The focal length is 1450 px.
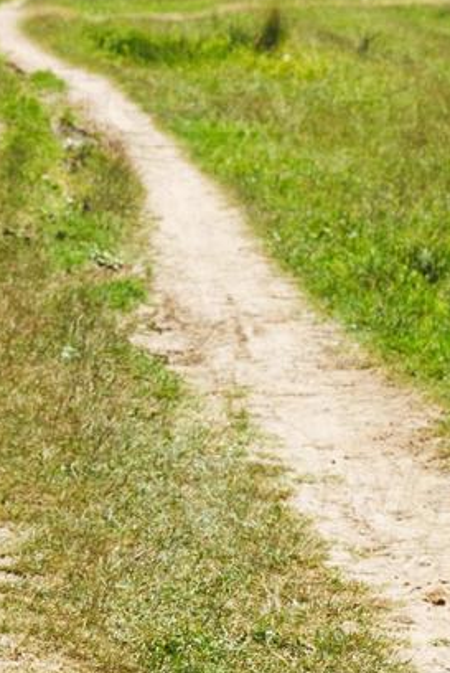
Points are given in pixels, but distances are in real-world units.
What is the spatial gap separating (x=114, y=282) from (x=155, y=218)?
2819 mm

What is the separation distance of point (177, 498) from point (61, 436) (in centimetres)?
116

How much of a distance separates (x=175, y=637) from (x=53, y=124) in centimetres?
1593

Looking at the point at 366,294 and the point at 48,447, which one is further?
the point at 366,294

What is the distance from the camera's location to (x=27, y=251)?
544 inches

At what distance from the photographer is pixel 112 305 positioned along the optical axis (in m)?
12.2

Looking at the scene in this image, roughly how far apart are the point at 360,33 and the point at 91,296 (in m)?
21.1

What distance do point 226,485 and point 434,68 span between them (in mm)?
19198

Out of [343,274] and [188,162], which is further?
[188,162]

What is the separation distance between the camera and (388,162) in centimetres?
1792

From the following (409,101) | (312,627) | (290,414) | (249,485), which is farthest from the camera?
(409,101)

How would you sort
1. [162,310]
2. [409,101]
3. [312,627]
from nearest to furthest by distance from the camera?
1. [312,627]
2. [162,310]
3. [409,101]

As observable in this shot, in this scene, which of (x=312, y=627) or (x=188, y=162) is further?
(x=188, y=162)

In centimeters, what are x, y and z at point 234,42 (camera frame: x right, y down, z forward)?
(16, -574, 2958)

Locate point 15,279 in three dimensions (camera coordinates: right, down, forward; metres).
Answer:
(-1.83, -0.50, 12.73)

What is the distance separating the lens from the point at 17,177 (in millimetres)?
17414

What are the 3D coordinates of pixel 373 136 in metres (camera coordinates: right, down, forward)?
(1.93, -2.60, 19.76)

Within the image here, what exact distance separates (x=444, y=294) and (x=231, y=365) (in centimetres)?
241

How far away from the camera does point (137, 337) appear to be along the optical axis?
38.2 feet

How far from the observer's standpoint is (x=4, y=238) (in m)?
14.4

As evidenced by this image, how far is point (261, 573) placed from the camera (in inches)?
282

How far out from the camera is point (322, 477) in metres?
8.77

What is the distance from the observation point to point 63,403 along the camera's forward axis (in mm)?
9489
